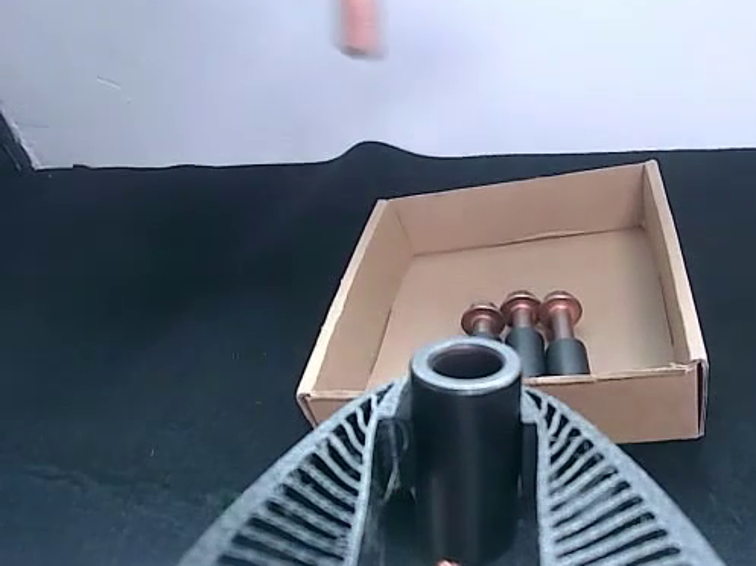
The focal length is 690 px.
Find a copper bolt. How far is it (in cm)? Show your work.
Location: (559, 312)
Edge pixels: (551, 334), (568, 293)
Apparent span = √((568 - 551)² + (334 - 293)²) = 44 px
Real span ≈ 2.1 cm
Depth = focal length × real span / apparent span = 690 × 2.1 / 44 = 32.9 cm
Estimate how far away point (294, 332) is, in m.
0.378
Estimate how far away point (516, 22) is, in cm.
42.9
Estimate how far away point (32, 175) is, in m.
0.660
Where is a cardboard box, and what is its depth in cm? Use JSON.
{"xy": [586, 233], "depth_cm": 38.3}
